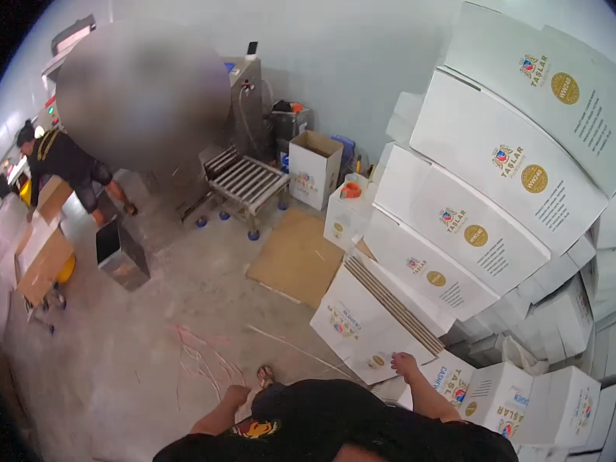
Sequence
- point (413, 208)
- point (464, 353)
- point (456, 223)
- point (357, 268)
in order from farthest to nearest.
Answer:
1. point (464, 353)
2. point (357, 268)
3. point (413, 208)
4. point (456, 223)

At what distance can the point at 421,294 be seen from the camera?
827mm

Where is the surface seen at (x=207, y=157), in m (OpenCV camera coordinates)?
(-0.826, -0.600, 1.740)

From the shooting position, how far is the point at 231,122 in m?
1.68

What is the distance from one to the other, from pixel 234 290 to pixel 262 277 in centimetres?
23.6

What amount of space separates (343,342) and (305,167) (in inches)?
50.44

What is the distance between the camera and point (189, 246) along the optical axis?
70.35 inches

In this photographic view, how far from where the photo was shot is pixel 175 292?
164.1 centimetres

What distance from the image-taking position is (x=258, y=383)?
3.879 feet

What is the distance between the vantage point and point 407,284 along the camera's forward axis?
86.4 centimetres

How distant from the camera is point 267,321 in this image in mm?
1500

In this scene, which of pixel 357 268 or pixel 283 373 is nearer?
pixel 357 268

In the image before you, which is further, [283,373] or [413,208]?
[283,373]

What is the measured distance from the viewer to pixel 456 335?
1.13 metres

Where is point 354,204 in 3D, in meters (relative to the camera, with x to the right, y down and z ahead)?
(0.300, -0.173, 1.502)

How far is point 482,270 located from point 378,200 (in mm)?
432

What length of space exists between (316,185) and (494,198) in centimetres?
148.8

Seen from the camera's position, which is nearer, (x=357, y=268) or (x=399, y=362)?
(x=399, y=362)

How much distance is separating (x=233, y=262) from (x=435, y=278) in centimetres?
142.3

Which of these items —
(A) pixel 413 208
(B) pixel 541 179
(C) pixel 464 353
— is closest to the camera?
(B) pixel 541 179

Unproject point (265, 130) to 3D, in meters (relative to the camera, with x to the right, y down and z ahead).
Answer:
(-0.400, -0.921, 2.013)

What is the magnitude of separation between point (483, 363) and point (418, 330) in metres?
0.71

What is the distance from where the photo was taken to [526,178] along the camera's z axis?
0.39 m
